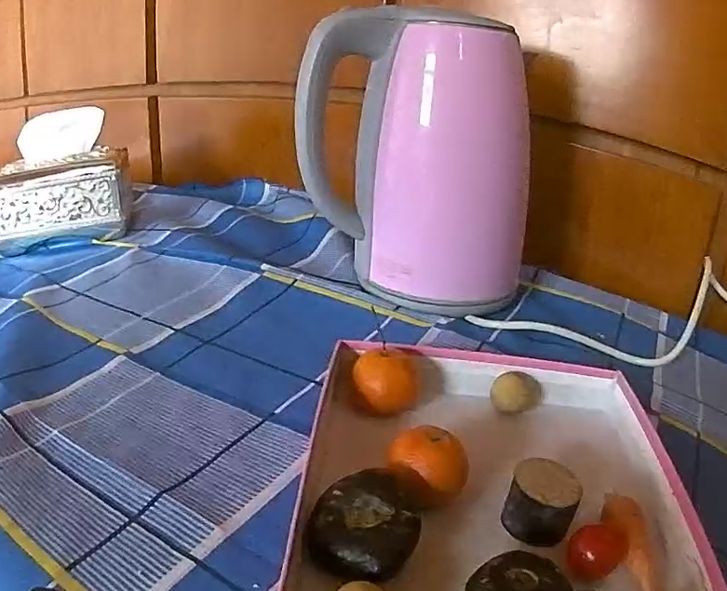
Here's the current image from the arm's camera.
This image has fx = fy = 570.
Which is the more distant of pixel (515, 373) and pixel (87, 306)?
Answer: Pixel (87, 306).
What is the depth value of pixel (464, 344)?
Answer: Roughly 41.5 cm.
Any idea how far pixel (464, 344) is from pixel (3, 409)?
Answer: Roughly 32.2 cm.
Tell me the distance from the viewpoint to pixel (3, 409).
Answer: Roughly 30.5 cm.
